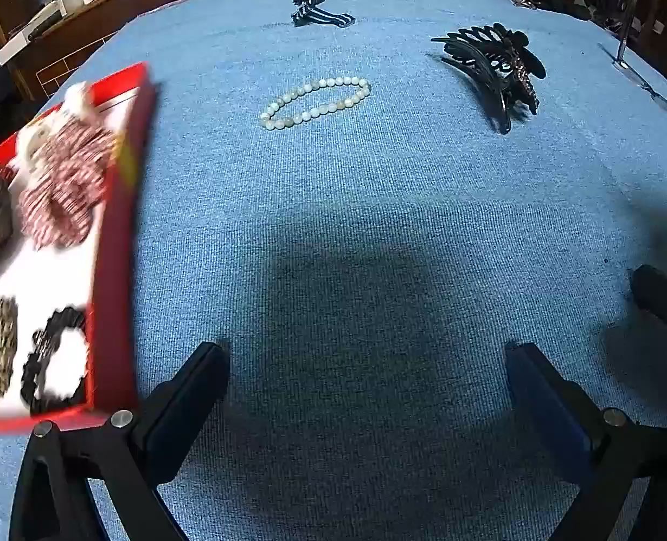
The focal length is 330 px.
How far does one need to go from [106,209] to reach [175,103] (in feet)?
0.45

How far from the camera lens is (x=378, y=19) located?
0.898 feet

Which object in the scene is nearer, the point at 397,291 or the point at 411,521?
the point at 411,521

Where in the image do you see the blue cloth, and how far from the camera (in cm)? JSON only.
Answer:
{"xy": [372, 223], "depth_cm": 14.2}

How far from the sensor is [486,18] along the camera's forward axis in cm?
28.4

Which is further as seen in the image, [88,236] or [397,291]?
[88,236]

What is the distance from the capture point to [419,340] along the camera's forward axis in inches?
4.56

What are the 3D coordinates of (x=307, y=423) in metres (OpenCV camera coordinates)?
(-0.010, 0.052, 0.105)

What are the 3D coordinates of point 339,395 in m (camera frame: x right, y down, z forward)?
(0.001, 0.043, 0.109)

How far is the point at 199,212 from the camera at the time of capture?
155 millimetres

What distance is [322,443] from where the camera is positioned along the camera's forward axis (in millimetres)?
101

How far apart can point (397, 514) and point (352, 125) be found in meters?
0.19

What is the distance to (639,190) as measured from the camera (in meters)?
0.14

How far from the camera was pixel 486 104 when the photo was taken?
0.605 feet

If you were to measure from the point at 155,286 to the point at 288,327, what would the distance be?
0.220 ft

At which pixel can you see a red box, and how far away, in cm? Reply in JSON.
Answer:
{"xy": [124, 190], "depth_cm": 15.2}

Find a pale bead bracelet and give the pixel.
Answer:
(314,102)

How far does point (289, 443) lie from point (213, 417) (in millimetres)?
29

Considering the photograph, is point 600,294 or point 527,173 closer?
point 600,294

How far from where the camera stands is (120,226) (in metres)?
0.14
